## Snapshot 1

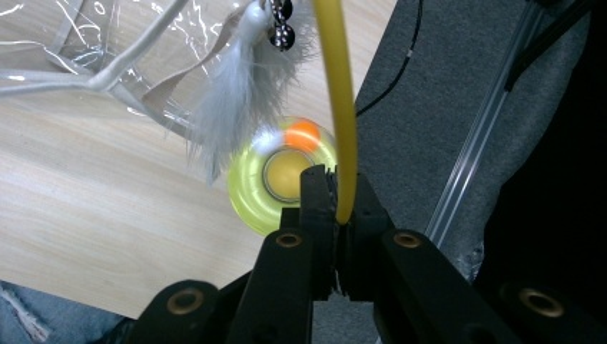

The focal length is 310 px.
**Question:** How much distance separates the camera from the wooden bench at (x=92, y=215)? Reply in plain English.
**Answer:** I'd estimate 367 millimetres.

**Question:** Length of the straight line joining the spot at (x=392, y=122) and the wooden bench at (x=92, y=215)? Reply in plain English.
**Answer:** roughly 977 millimetres

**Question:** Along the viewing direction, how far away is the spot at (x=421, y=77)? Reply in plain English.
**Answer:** Somewhere near 1127 millimetres.

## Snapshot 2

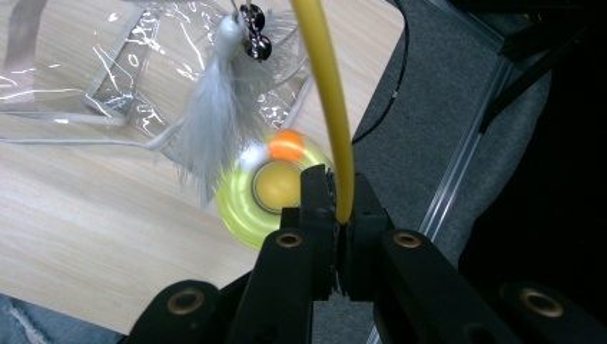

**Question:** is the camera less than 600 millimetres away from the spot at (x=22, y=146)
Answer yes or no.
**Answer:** yes

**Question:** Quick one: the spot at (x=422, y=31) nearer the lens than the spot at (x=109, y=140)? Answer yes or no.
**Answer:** no

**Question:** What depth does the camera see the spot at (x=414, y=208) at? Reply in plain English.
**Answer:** Maybe 1235 millimetres.

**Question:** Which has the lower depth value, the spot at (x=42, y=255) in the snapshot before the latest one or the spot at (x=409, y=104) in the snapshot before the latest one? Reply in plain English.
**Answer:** The spot at (x=42, y=255) in the snapshot before the latest one is nearer.

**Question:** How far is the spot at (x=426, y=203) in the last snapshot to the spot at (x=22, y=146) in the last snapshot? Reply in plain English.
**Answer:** About 1215 millimetres, straight-line.

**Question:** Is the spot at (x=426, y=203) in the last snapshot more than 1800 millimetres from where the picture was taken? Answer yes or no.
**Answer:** no

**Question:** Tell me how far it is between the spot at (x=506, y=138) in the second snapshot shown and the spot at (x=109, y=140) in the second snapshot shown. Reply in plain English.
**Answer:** I get 1454 millimetres.

